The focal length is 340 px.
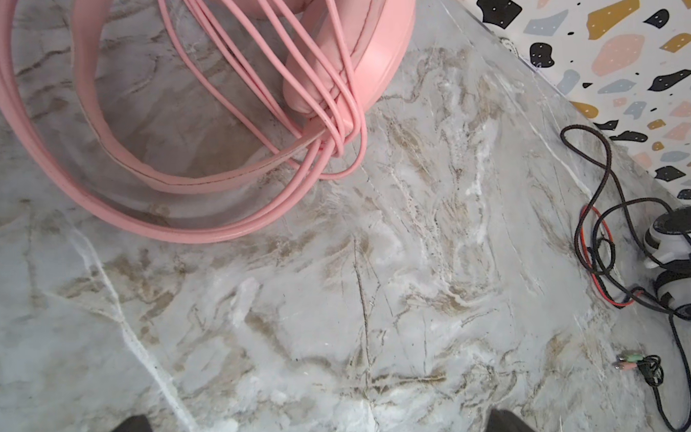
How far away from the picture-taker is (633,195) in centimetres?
58.9

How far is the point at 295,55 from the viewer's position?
0.186 metres

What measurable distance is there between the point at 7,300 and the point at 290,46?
18.1 cm

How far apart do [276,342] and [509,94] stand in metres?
0.387

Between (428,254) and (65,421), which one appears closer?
(65,421)

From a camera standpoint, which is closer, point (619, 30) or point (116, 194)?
point (116, 194)

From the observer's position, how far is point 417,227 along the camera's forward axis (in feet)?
1.016

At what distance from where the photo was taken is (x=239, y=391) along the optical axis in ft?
0.657

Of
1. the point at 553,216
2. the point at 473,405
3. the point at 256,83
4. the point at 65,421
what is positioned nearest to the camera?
the point at 65,421

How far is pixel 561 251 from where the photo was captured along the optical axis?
435mm

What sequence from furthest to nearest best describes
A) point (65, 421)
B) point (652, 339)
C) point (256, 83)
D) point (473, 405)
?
point (652, 339) → point (473, 405) → point (256, 83) → point (65, 421)

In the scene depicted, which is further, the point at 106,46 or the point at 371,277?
the point at 371,277

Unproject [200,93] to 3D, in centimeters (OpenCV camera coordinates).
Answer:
(-9.6, -7.4, 22.4)

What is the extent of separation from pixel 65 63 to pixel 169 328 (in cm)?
14.9

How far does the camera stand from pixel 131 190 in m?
0.190

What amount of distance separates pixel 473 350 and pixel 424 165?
0.166 metres

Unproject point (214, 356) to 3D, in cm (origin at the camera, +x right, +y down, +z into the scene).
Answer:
(-7.9, 7.9, 19.7)

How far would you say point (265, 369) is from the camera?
0.693 feet

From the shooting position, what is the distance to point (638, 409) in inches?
18.43

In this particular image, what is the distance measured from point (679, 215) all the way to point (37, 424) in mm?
745

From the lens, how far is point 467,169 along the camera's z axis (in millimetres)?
364

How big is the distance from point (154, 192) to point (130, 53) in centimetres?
8.0

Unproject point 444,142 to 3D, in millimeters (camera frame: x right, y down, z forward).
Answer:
(96, -65, 352)
